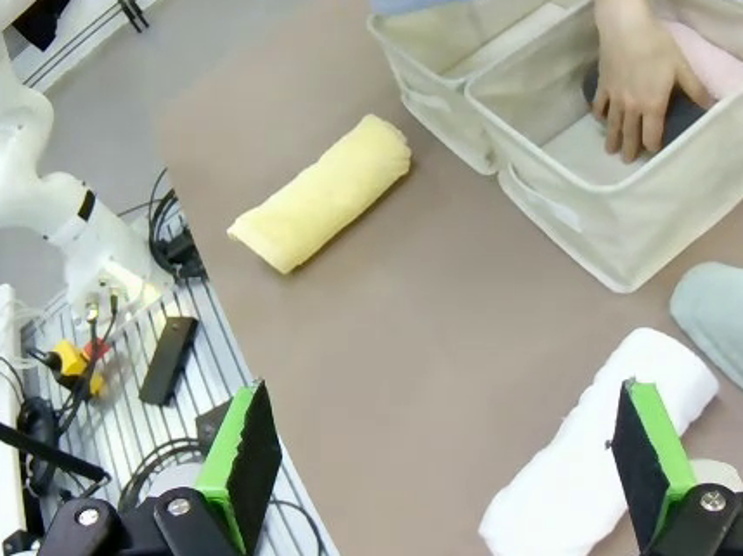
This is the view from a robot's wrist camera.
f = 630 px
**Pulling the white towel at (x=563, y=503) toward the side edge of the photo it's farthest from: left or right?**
left

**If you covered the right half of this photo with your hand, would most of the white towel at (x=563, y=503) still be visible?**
no

